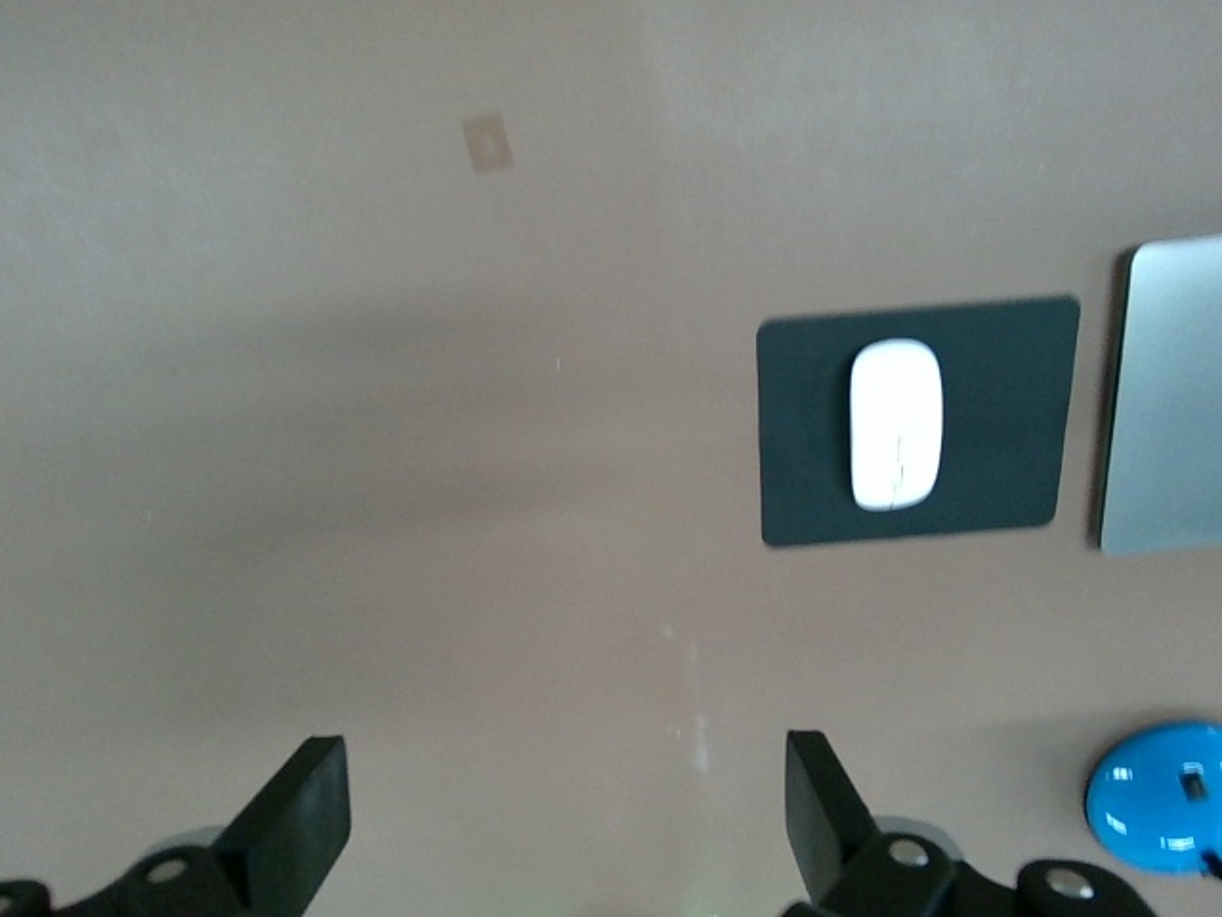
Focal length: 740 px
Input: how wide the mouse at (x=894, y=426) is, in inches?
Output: 2.4
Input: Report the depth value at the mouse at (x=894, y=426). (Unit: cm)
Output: 48.7
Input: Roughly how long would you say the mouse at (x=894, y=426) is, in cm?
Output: 11.8
